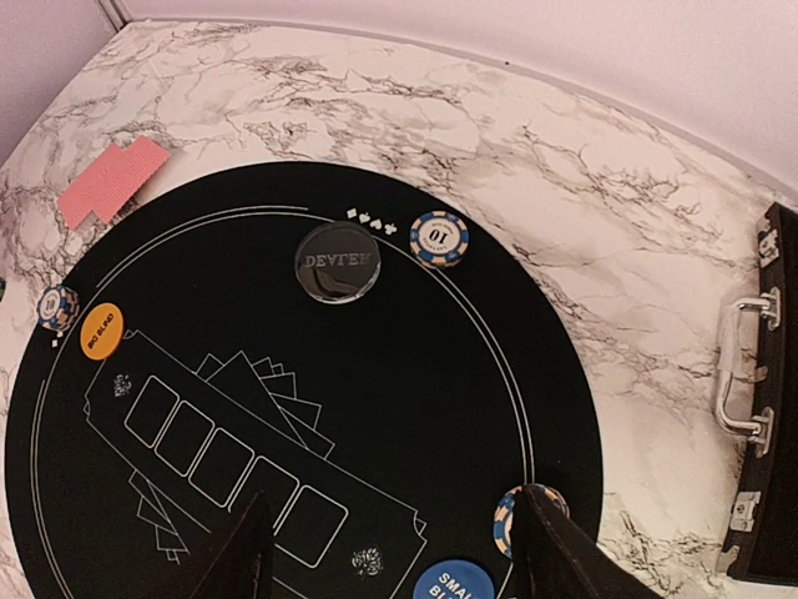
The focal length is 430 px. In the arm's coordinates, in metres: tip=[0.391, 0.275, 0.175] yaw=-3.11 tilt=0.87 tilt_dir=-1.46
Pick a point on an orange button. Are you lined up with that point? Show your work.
Orange button: at (104, 325)
Going straight down, the gripper lands at: (415, 489)
Gap right in the picture: about -0.250 m
Gap up in the picture: about 0.110 m
Picture right, in the arm's axes = (cos(yaw), sin(yaw)) = (cos(-3.11), sin(-3.11)) = (-1.000, -0.032)
Picture up, in the arm's axes = (-sin(yaw), cos(yaw)) = (0.032, -1.000)
Move = gap right * picture right + gap up * picture up = -0.250 * (-1.000, -0.032) + 0.110 * (0.032, -1.000) = (0.254, -0.102) m
Target = tip + move = (0.391, 0.275) + (0.254, -0.102) = (0.645, 0.173) m
Length of the move = sqrt(0.254^2 + (-0.102)^2) = 0.274 m
Lined up (within 0.02 m)? 0.274 >= 0.02, so no
